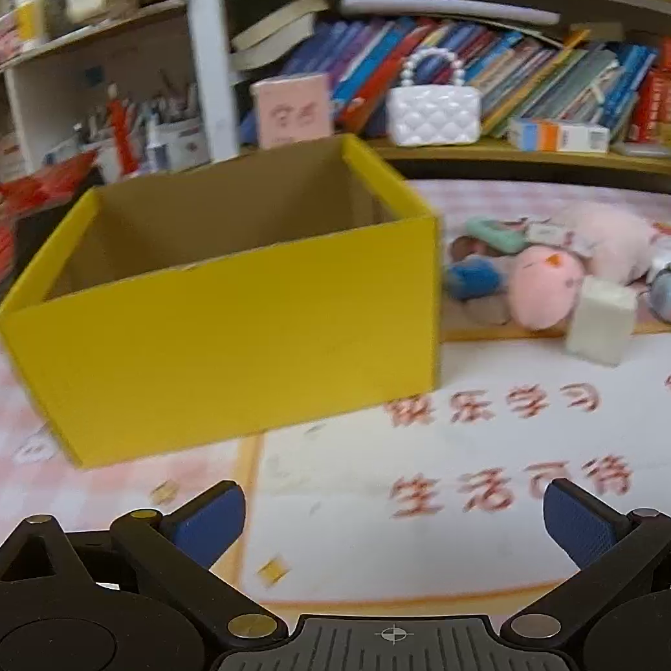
Of the two, the pink plush pig located at (546,276) and the yellow cardboard box located at (251,294), which one is farther back?
A) the yellow cardboard box B) the pink plush pig
B
What's the 3D distance the white block located at (600,332) to the yellow cardboard box located at (251,294)?
A) 11.6 cm B) 22.3 cm
B
Compared to 2.2 cm, is the pink plush pig located at (546,276) wider?
A) Yes B) No
A
From this vantage point, how far off is the white block located at (600,332)?
A) 54.0 cm B) 30.6 cm C) 9.9 cm D) 17.4 cm
B
